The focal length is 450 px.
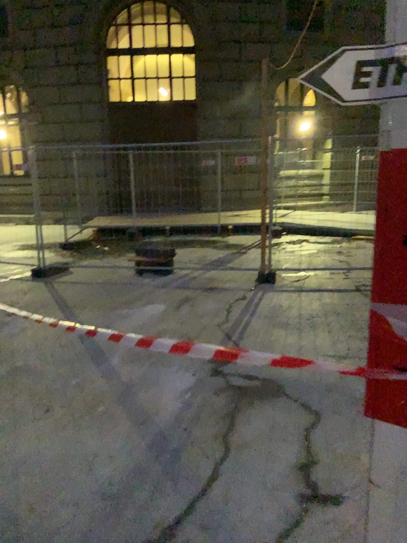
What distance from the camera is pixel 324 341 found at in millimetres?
4141

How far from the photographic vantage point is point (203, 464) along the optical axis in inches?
93.4

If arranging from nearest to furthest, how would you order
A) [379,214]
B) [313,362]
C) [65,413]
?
[379,214] → [65,413] → [313,362]

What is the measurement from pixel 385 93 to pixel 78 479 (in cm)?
224

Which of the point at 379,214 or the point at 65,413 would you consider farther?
the point at 65,413

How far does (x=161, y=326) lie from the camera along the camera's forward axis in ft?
15.0

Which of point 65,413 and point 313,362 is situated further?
point 313,362

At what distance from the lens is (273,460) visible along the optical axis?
2396 mm

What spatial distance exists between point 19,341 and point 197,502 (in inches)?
112

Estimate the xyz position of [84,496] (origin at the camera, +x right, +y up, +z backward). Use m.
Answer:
(-0.56, -1.10, -2.14)

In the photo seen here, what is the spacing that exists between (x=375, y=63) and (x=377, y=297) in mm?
393

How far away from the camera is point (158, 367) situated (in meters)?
3.67

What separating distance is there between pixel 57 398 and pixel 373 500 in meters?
2.64

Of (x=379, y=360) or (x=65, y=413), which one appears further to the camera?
(x=65, y=413)

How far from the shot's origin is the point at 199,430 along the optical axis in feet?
8.83

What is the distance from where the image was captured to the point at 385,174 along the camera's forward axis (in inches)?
29.6

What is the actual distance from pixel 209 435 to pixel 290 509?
0.71 metres

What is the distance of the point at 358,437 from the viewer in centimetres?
247

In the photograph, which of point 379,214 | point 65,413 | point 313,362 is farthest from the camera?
point 313,362

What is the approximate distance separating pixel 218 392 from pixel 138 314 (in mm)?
1941

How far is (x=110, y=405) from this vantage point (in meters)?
3.03

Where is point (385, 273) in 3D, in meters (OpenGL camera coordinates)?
(0.32, -0.01, -0.79)

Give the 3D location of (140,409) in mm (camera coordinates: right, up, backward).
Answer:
(-412, -944, -2961)
